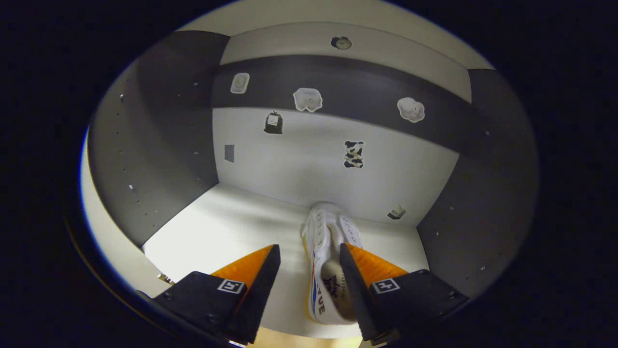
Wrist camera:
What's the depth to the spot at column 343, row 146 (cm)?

23.3 cm.

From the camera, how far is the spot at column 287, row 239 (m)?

0.231 m.

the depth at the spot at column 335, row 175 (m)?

0.261 m.

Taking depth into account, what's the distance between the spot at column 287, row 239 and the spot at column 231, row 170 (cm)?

20.2 cm.

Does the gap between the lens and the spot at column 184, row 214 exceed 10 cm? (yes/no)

Yes.

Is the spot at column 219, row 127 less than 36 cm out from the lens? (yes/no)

Yes.

